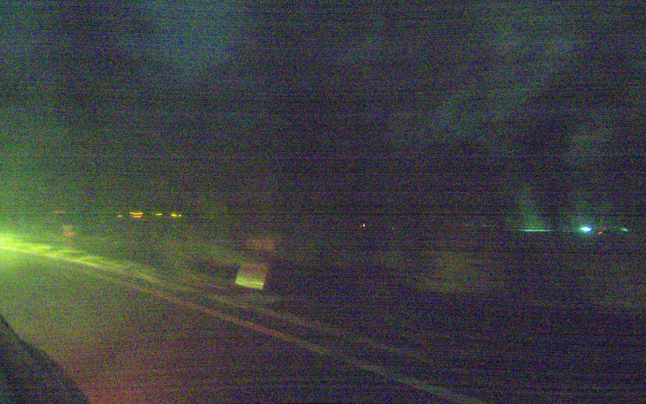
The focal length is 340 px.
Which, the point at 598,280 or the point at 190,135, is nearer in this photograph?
the point at 598,280

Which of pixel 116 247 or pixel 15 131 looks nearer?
pixel 116 247

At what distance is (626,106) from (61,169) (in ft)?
93.7

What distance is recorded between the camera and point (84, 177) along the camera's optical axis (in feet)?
62.1

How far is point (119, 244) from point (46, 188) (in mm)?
7772

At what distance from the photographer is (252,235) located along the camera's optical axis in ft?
43.1

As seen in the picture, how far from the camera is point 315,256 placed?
14.9 metres

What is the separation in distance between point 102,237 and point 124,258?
931 centimetres

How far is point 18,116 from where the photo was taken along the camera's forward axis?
16.6 meters

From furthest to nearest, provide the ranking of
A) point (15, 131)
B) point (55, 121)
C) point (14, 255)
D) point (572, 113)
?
point (55, 121) → point (15, 131) → point (572, 113) → point (14, 255)

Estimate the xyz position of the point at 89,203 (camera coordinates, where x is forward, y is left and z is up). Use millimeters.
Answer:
(19140, 13035, -143)

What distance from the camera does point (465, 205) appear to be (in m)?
7.72

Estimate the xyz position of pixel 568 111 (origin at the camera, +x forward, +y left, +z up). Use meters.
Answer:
(14.72, -10.99, 3.82)

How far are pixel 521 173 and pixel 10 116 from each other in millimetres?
25085

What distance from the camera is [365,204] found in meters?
10.2

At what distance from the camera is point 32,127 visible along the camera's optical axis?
16.7m

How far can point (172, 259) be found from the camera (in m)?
12.9

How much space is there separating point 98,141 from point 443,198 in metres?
19.7

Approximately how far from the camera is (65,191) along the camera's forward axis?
75.8 ft

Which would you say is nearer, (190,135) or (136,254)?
(136,254)

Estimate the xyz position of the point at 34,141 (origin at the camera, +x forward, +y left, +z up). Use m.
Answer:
(18.71, 15.78, 3.22)

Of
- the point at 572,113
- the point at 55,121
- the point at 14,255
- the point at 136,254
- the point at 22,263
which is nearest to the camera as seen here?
the point at 22,263

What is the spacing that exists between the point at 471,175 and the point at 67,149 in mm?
20895
